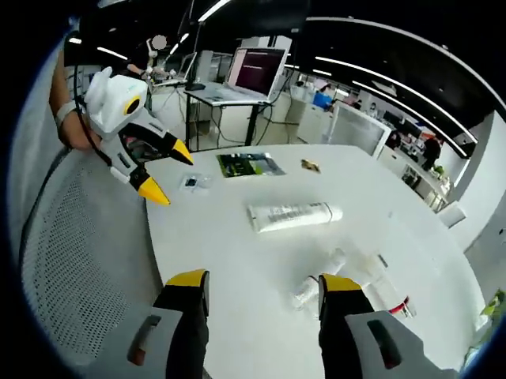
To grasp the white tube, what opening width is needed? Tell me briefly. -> It's about 40mm across.
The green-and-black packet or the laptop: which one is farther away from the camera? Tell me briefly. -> The laptop is further.
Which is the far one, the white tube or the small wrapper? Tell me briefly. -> It would be the small wrapper.
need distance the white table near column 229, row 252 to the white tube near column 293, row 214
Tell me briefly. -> Close to 128mm.
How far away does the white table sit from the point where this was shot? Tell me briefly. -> 232mm from the camera.
